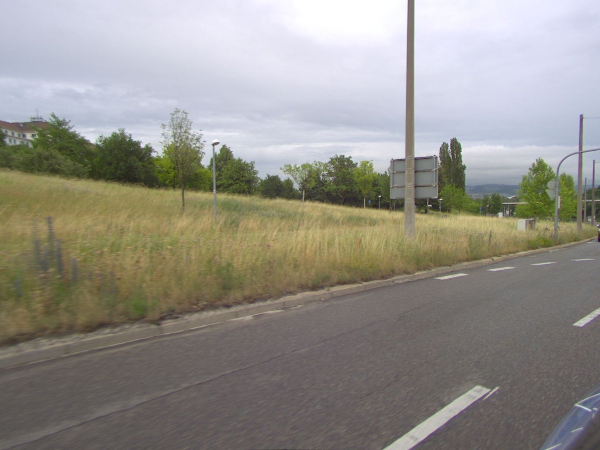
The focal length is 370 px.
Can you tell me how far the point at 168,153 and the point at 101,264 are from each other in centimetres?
1505

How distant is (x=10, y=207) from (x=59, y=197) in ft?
14.6

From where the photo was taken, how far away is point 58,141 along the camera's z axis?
49362mm

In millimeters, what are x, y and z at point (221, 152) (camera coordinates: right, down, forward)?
(-15447, -13674, 72378)

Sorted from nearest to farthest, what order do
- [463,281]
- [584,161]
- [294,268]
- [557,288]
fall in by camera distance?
[294,268] < [557,288] < [463,281] < [584,161]

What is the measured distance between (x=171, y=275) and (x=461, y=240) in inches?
468

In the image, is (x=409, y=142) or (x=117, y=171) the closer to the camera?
(x=409, y=142)

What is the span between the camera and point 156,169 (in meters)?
58.4

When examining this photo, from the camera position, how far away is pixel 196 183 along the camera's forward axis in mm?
56711

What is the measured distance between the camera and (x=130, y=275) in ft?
18.0

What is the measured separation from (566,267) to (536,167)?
3647cm

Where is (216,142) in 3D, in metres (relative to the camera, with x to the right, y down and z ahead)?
(-3.79, -3.58, 16.63)

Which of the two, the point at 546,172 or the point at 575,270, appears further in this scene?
the point at 546,172

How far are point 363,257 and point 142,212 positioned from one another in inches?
471

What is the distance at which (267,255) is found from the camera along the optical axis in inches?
324

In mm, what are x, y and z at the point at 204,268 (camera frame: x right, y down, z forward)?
(-1817, 790, 7017)

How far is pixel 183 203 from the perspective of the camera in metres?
24.4

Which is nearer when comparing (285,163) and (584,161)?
(285,163)

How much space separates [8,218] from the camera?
12.9 metres

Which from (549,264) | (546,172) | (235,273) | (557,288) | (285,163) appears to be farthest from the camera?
(546,172)

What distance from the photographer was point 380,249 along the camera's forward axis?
10972mm

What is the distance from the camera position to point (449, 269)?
11091mm

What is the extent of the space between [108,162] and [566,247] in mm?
52430
